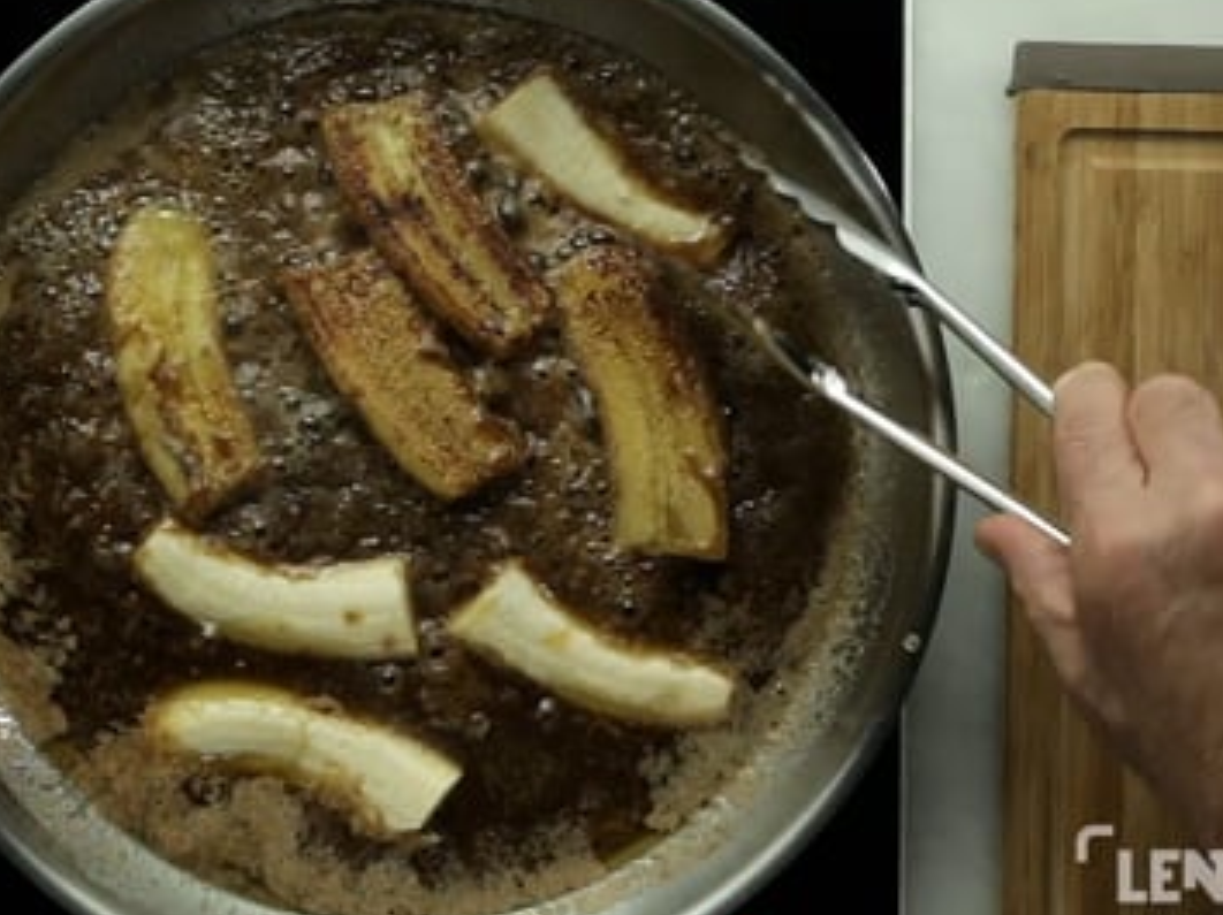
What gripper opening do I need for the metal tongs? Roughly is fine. 4 centimeters
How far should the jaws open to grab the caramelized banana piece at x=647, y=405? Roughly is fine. 3 centimeters
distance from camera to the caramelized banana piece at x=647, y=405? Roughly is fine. 100 centimeters
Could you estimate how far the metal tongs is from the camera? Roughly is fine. 99 centimeters
